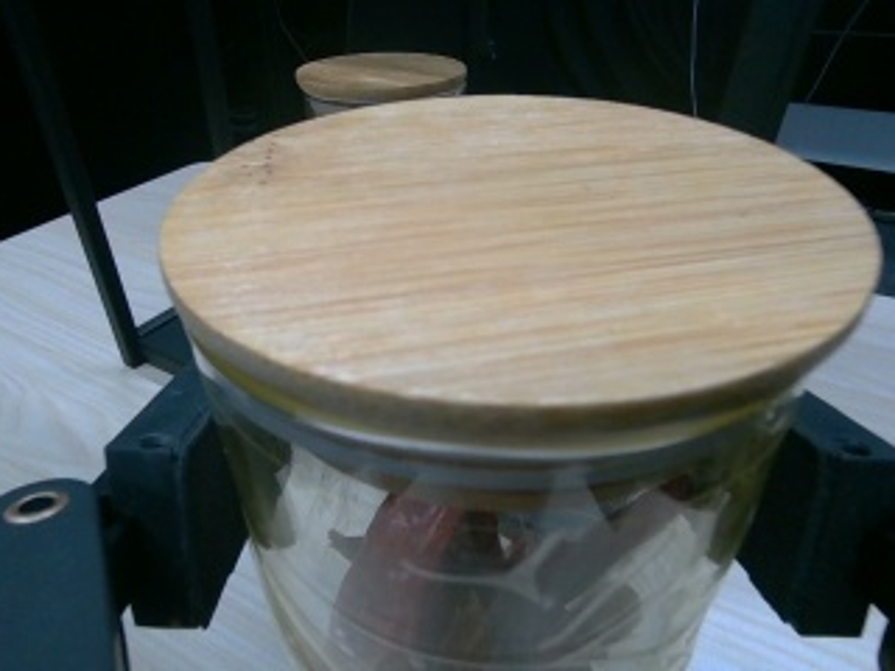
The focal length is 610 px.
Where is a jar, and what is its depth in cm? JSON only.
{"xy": [516, 314], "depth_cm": 4.9}
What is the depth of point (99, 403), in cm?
34.0
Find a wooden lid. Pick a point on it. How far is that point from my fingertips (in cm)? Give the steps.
Where the fingertips would meet: pixel (466, 370), depth ≈ 11.2 cm
Wooden lid: pixel (474, 269), depth ≈ 5.4 cm
Forward = object depth − fingertip depth = 5.4 − 11.2 = -5.8 cm
Right of the fingertips ≈ -0.4 cm
Down from the fingertips ≈ -1.2 cm
Distance = √(forward² + right² + down²) = √((-5.8)² + (-0.4)² + (-1.2)²) = 5.9 cm
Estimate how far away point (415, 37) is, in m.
1.604
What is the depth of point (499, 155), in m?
0.074
